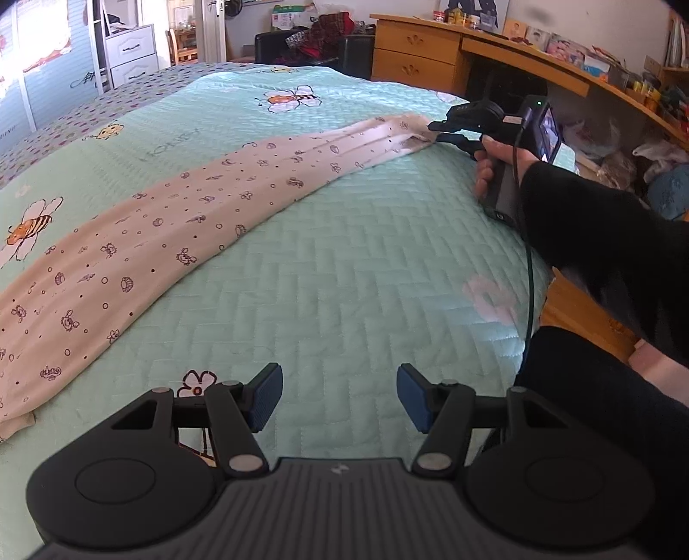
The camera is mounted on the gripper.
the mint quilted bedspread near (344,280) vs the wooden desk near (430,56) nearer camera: The mint quilted bedspread.
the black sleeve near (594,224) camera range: 0.204 meters.
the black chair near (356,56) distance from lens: 1.160 meters.
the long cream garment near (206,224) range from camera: 0.261 meters.
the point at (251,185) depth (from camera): 0.309 meters.
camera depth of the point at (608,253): 0.195 meters.
